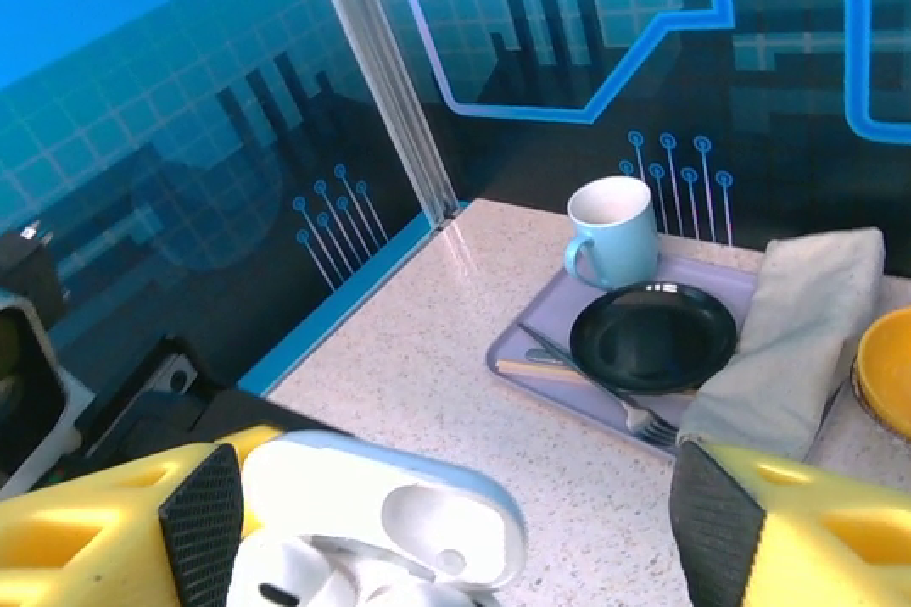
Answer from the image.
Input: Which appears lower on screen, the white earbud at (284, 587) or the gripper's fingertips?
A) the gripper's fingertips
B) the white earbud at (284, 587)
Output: B
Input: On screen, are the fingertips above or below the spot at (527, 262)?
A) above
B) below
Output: B
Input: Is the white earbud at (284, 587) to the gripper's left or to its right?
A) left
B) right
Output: A
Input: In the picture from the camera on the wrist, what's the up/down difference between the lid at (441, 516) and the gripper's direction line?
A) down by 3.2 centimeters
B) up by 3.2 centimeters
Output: A
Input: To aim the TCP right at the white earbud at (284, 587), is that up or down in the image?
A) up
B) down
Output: B
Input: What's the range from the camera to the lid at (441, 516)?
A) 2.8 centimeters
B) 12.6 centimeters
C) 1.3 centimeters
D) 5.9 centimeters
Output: B
